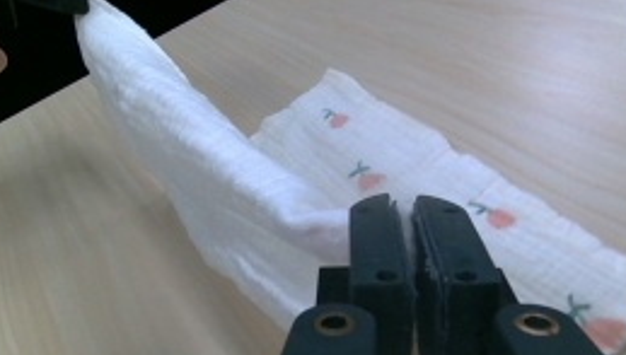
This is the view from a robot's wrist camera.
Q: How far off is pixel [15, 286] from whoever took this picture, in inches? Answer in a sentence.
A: Looking through the camera, pixel [15, 286] is about 13.6 inches away.
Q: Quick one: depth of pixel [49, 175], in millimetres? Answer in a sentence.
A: From the viewpoint of this photo, pixel [49, 175] is 443 millimetres away.
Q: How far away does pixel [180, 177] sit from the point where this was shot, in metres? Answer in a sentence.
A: From the lens, pixel [180, 177] is about 0.208 metres away.
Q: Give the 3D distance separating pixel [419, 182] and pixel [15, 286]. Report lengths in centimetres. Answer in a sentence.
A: The real-world distance between pixel [419, 182] and pixel [15, 286] is approximately 26.3 centimetres.
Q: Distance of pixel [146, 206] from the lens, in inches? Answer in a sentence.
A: In this image, the depth of pixel [146, 206] is roughly 14.4 inches.
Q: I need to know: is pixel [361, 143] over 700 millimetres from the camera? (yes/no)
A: No
